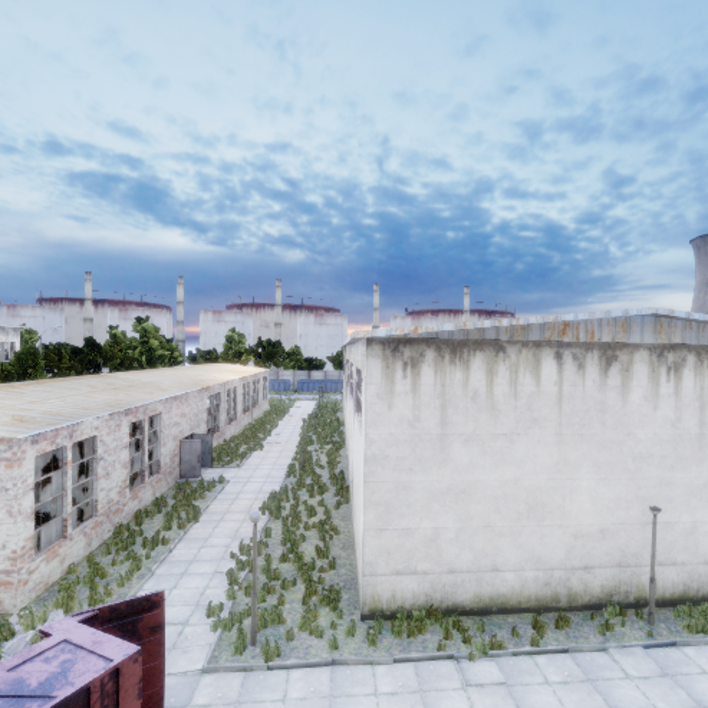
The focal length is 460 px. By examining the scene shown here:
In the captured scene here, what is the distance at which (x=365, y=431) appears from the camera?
12808 millimetres

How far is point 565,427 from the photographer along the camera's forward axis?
13.0 m

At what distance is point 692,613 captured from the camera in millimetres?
12457

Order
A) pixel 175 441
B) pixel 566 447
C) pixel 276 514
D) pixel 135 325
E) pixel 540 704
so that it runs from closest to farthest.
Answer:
pixel 540 704
pixel 566 447
pixel 276 514
pixel 175 441
pixel 135 325

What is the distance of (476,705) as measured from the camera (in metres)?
9.56

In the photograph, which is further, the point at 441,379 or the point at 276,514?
the point at 276,514

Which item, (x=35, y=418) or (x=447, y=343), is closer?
(x=447, y=343)

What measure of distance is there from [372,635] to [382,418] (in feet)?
18.2

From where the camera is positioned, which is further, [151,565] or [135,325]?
[135,325]

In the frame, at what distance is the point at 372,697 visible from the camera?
9961mm

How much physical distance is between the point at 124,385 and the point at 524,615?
23.5m

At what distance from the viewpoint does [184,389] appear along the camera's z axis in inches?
1124

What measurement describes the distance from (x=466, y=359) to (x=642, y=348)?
5.41 metres

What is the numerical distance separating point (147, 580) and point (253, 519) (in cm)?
632

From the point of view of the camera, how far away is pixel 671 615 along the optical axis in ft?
41.7

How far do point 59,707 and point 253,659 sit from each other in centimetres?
625

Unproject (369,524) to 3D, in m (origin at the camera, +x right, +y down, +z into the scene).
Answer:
(0.48, 4.83, 12.82)

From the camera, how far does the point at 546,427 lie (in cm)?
1298

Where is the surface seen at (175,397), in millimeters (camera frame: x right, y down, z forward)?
(-9847, 2475, 26509)

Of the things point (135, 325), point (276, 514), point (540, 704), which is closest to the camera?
point (540, 704)

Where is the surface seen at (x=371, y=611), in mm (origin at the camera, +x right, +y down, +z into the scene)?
(518, 7287, 12836)

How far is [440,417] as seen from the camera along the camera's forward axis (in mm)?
12873

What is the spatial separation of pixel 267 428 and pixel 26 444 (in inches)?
1139
